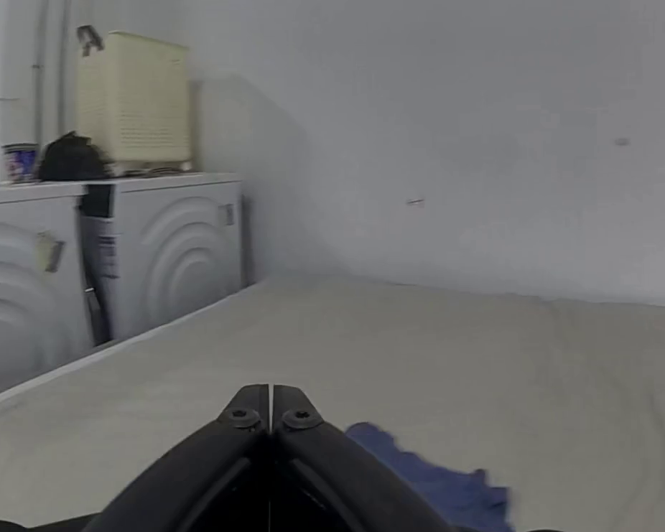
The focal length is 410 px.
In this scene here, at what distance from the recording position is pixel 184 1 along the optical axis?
4.757ft

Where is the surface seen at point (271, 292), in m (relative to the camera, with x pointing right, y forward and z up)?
(-0.169, 1.132, -0.076)

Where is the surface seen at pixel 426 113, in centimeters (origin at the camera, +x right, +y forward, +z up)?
(30.3, 119.4, 46.2)

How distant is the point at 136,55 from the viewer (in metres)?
1.127

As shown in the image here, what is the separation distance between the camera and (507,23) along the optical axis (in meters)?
1.021

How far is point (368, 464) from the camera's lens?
0.078m

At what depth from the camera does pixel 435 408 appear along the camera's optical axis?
0.603 meters

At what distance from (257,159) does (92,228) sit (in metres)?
0.726

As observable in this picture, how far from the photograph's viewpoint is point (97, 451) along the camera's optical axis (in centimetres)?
45.4

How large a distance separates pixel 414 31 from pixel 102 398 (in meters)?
1.282

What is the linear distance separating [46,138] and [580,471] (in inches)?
78.64

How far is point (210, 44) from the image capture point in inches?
57.08

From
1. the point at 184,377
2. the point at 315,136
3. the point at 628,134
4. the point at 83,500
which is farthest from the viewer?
the point at 315,136

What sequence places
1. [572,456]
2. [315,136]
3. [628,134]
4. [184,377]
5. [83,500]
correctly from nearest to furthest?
[83,500]
[572,456]
[184,377]
[628,134]
[315,136]

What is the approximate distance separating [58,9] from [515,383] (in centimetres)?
214.3

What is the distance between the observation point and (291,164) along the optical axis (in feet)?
4.670

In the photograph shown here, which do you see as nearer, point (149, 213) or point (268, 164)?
point (149, 213)

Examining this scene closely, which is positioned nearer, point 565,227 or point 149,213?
point 149,213

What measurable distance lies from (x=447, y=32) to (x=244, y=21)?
0.789 m

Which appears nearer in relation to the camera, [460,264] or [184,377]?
[184,377]

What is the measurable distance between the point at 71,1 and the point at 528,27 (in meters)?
1.909

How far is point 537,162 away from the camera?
1.092 metres

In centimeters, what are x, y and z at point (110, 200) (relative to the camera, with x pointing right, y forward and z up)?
(-53.2, 87.8, 14.8)
